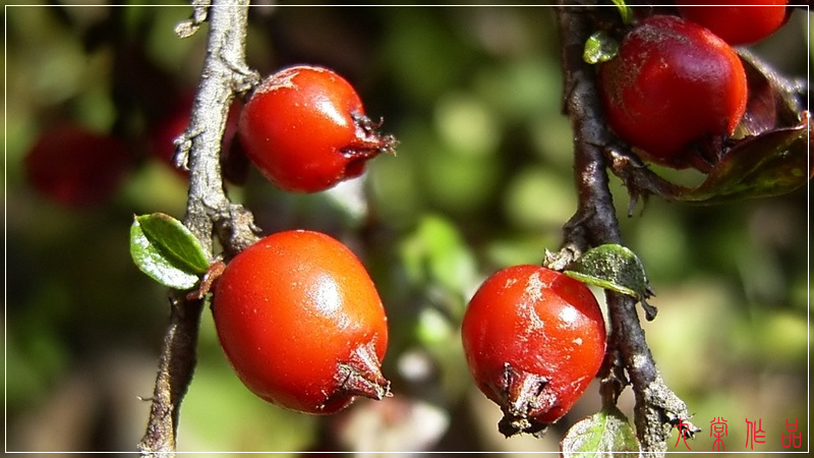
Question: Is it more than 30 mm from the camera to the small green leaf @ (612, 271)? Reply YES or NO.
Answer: YES

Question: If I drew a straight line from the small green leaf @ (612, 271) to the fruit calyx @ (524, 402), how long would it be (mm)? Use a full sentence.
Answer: The Euclidean distance from the small green leaf @ (612, 271) to the fruit calyx @ (524, 402) measures 8 mm.

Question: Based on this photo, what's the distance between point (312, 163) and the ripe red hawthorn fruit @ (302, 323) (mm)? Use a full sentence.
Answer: In the real scene, point (312, 163) and the ripe red hawthorn fruit @ (302, 323) are separated by 11 mm, point to point.

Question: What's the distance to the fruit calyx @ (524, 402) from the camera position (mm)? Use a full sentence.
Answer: The distance from the camera to the fruit calyx @ (524, 402) is 66 mm.

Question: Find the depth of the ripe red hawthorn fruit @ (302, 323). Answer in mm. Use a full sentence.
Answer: Judging by eye, the ripe red hawthorn fruit @ (302, 323) is 68 mm from the camera.

